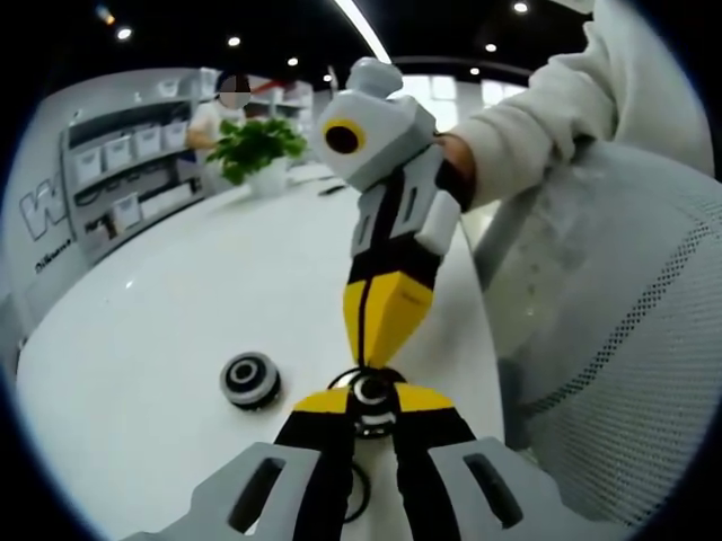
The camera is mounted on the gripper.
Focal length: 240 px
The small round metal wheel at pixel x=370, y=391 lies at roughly 0.122 metres from the camera.
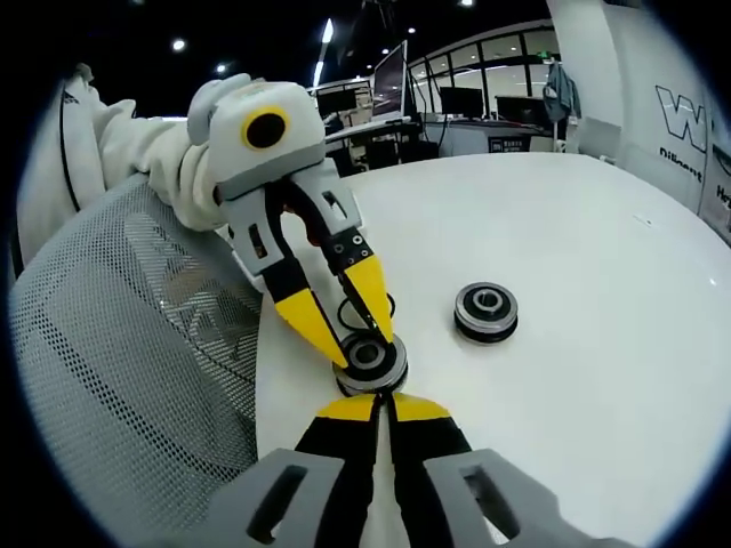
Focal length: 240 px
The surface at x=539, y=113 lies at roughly 1.496 metres from the camera.
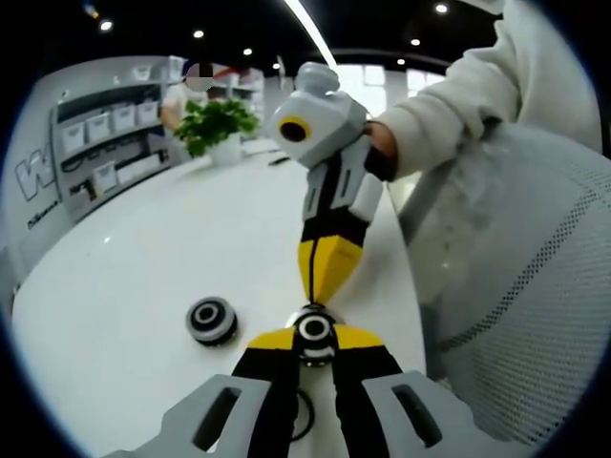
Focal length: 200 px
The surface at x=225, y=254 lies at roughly 0.232 metres from the camera.
